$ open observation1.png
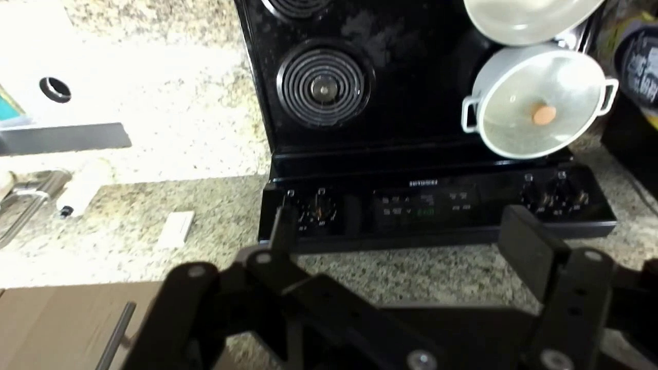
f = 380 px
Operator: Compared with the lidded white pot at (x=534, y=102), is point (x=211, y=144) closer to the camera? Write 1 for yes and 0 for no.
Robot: 0
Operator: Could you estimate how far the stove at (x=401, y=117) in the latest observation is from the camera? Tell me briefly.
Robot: 94 centimetres or so.
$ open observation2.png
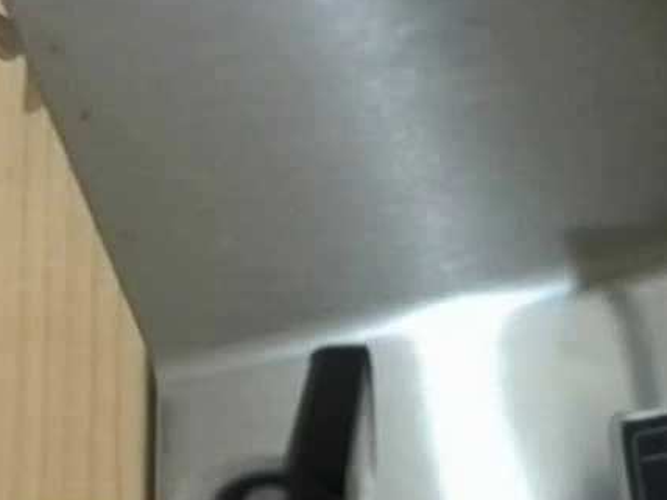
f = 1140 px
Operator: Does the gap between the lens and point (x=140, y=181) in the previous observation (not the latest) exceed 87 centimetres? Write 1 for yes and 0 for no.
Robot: 1
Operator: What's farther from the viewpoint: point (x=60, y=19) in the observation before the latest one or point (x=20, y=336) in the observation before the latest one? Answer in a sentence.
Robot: Point (x=60, y=19) in the observation before the latest one is more distant.
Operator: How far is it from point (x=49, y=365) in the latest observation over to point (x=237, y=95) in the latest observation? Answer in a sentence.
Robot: That's roughly 11 centimetres.
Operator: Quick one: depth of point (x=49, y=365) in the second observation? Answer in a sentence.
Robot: Its depth is about 27 centimetres.
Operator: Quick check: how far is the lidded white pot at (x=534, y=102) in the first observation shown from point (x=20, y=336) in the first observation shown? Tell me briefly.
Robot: Close to 95 centimetres.
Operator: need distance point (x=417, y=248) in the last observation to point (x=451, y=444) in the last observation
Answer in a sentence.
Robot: The distance is about 4 centimetres.
